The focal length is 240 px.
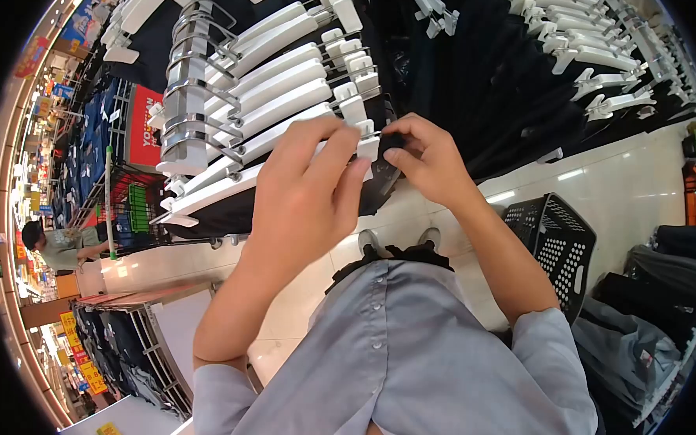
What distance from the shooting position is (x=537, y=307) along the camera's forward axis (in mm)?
220

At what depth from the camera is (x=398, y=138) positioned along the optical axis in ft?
0.849

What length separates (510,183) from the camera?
1148 mm

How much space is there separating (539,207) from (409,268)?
71.5 centimetres

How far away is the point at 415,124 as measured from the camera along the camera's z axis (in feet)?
0.781

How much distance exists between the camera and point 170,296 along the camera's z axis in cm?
196.4

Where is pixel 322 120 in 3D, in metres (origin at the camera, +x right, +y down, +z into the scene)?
(-0.020, -0.073, 0.171)

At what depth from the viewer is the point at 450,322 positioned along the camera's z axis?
288mm

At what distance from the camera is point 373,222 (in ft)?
4.573

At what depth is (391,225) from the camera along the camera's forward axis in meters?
1.356

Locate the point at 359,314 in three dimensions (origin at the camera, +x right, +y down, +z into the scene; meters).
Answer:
(0.015, 0.135, 0.315)

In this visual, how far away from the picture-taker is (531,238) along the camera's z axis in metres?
0.705

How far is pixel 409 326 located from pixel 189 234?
330 mm

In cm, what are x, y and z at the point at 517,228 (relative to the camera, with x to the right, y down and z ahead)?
(75.7, 5.3, 88.4)
